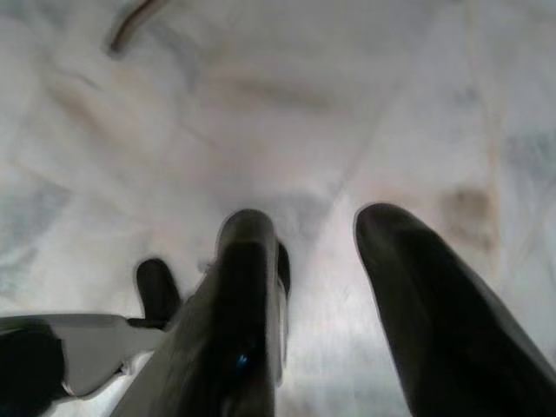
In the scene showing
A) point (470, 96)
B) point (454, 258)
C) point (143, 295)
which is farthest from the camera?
point (470, 96)

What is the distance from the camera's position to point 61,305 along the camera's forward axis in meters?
0.669

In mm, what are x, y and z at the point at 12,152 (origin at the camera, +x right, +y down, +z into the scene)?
(-517, -100, 675)

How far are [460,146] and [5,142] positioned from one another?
2.801ft

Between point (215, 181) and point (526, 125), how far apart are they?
0.558 m

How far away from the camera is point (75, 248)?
0.665 metres

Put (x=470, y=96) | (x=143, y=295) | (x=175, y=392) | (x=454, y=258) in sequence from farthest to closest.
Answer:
1. (x=470, y=96)
2. (x=143, y=295)
3. (x=454, y=258)
4. (x=175, y=392)

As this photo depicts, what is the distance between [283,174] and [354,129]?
0.150 metres

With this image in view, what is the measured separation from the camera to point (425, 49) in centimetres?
62.0

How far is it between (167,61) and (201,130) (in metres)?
0.146

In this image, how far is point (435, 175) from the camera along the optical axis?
0.623 m

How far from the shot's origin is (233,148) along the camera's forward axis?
64.2 cm

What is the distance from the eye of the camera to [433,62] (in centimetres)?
61.9

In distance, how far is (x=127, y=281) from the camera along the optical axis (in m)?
0.659

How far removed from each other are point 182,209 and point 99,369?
0.330m

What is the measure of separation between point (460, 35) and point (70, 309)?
87.8 centimetres

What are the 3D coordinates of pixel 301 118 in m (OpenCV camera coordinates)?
(0.039, -0.154, 0.634)

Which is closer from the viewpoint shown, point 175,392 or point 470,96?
point 175,392

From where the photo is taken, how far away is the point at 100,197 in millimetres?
661

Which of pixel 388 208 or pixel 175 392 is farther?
pixel 388 208

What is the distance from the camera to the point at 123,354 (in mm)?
404

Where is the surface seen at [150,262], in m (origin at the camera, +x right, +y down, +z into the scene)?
(-0.212, 0.096, 0.575)
